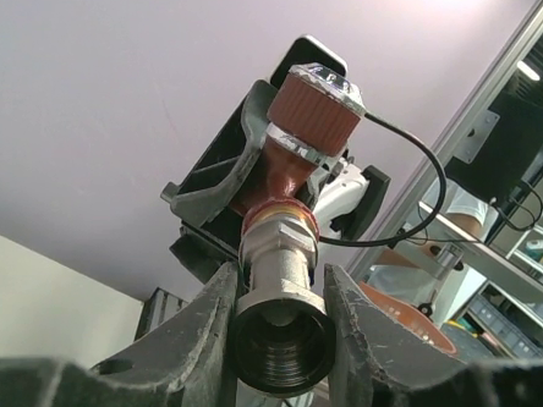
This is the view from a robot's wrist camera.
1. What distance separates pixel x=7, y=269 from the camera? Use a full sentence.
The range from the camera to pixel x=7, y=269 is 698 millimetres.
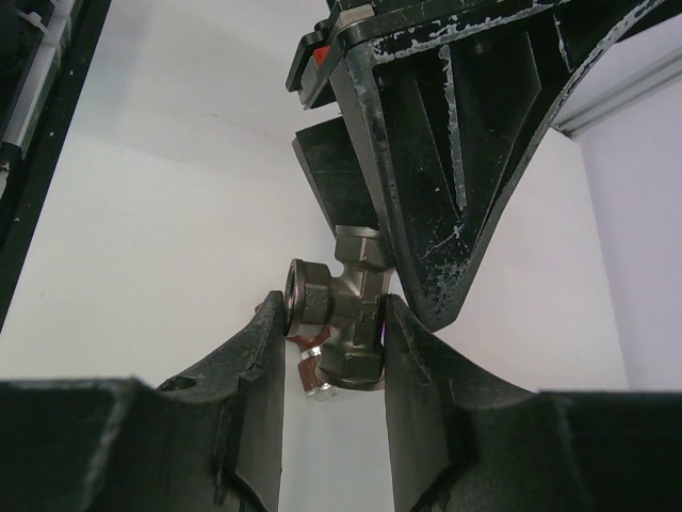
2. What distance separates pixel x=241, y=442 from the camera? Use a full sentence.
The range from the camera to pixel x=241, y=442 is 68 millimetres.
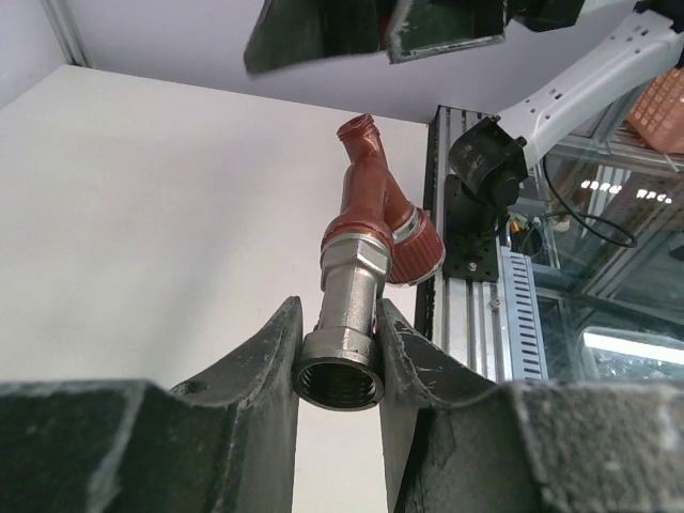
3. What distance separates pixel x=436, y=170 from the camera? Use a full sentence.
The range from the camera to pixel x=436, y=170 is 665 millimetres.
